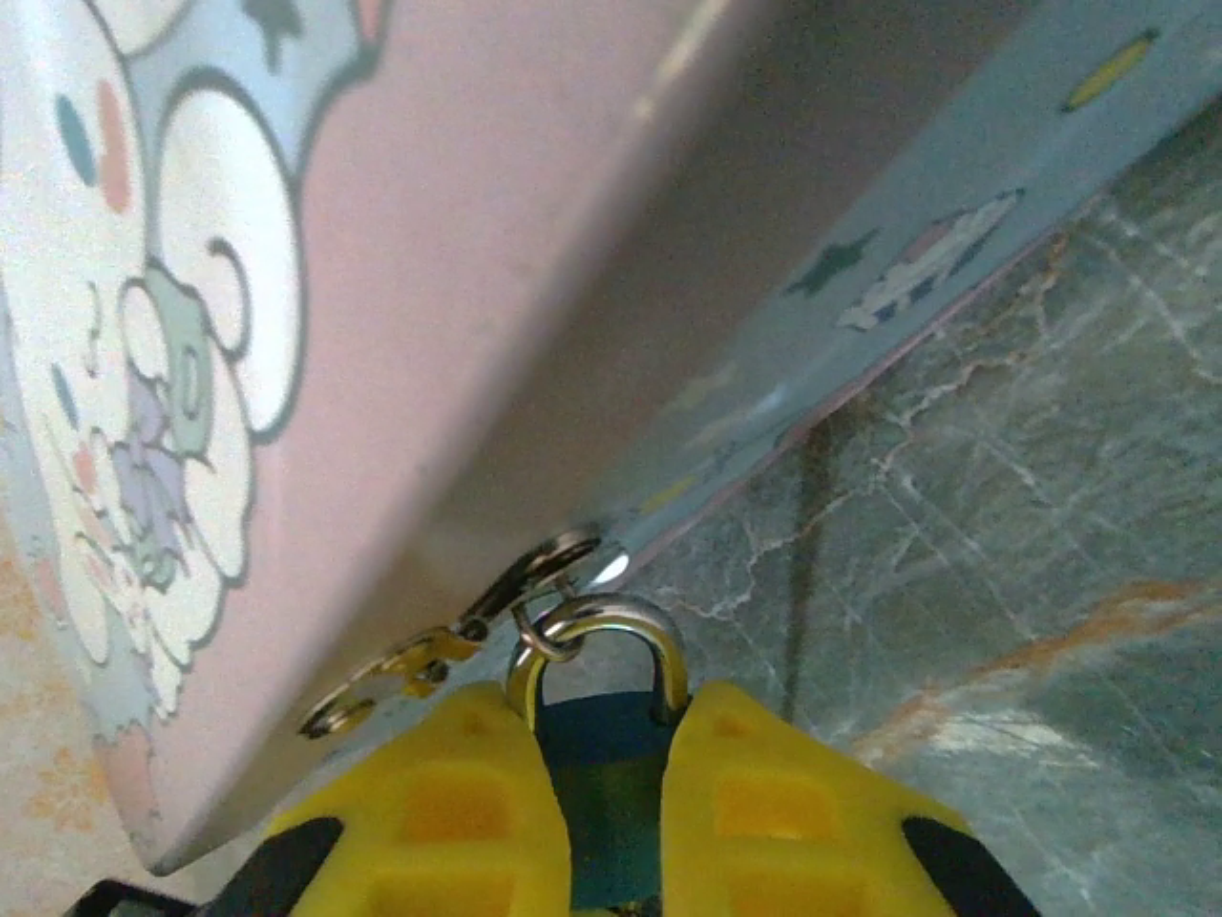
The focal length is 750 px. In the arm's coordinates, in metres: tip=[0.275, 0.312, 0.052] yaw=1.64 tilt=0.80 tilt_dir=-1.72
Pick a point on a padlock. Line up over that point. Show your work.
Padlock: pixel (604, 744)
Spot straight below the gripper: (774, 633)
Gap right in the picture: about 0.008 m, after correcting for the viewing angle (in raw pixels, the point is left of the landing spot)
Gap up in the picture: about 0.008 m, after correcting for the viewing angle (in raw pixels, the point is below the landing spot)
Picture right, in the arm's axes = (cos(yaw), sin(yaw)) = (cos(1.64), sin(1.64)) = (-0.069, 0.998)
Picture up, in the arm's axes = (-sin(yaw), cos(yaw)) = (-0.998, -0.069)
Move = gap right * picture right + gap up * picture up = 0.008 * (-0.069, 0.998) + 0.008 * (-0.998, -0.069) = (-0.009, 0.007) m
Goal = tip + move = (0.275, 0.312) + (-0.009, 0.007) = (0.266, 0.319) m
Length of the move = sqrt((-0.009)^2 + 0.007^2) = 0.011 m
Lined up to begin with (within 0.02 m)? 0.011 < 0.02, so yes
